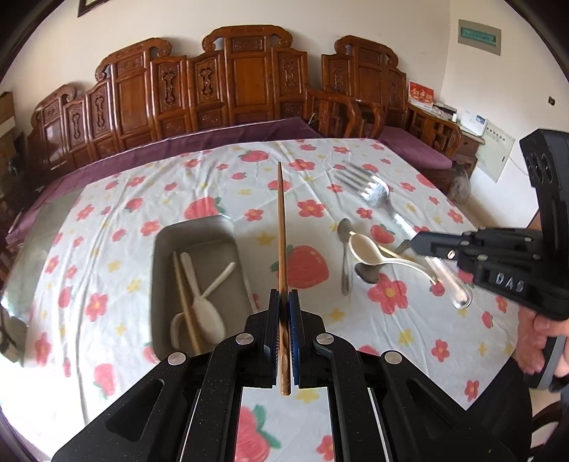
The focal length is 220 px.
Seen from the camera, the grey tray located at 195,226 lies at a depth of thirty-one centimetres.
Seen from the camera, the spot at pixel 443,98 lies at a depth of one hundred twenty-five centimetres.
Seen from the camera, the fork located at 377,194 lies at a depth of eighteen centimetres.
Seen from the camera, the carved wooden bench located at 245,82 lies at a depth of ninety-eight centimetres.
Seen from the camera, the brown wooden chopstick located at 281,227 lies at a depth of sixteen centimetres.
Seen from the camera, the spot at pixel 428,337 lies at a depth of twenty-four centimetres.
From the lens, the spot at pixel 312,363 is about seven centimetres away.
